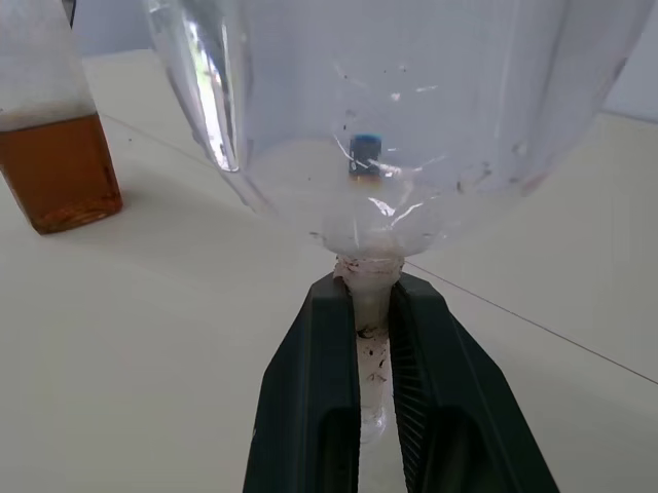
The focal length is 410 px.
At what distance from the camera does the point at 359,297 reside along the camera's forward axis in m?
0.084

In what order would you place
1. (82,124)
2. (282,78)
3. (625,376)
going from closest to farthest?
(282,78) < (625,376) < (82,124)

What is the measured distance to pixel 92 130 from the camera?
0.804 feet

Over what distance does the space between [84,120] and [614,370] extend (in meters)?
0.306

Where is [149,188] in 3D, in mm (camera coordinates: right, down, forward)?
(-129, -43, 296)

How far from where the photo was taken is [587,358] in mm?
176

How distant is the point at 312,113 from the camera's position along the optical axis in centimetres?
6.6

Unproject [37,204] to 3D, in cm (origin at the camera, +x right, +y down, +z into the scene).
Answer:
(-17.0, -2.5, 23.5)

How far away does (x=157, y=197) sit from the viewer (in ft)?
0.937

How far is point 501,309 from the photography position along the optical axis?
0.200 m

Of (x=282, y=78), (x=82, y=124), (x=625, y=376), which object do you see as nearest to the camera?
(x=282, y=78)

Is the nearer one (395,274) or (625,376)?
(395,274)

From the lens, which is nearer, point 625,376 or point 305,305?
point 305,305

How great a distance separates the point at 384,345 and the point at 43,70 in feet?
0.777

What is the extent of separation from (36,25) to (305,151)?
8.80 inches

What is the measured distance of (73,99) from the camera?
231mm

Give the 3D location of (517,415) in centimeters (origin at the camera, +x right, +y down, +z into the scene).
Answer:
(3.0, 2.6, 6.1)

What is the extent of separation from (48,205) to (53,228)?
0.049ft

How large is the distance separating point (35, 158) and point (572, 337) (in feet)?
0.974

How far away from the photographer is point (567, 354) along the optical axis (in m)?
0.177

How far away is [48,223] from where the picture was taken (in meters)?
0.243
